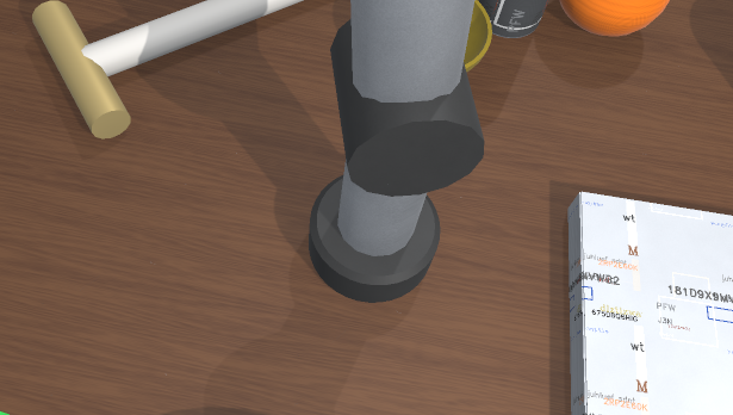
<question>What's the distance from my viewpoint to the spot at [378, 196]? [centimetres]</question>
<answer>35.3</answer>
<question>What's the spatial distance between the hammer at [167, 35] and the spot at [389, 156]? [centimetres]</question>
<answer>26.4</answer>
<question>How far off is the spot at [412, 245] from whoever took this picture? [centimetres]</question>
<answer>41.7</answer>
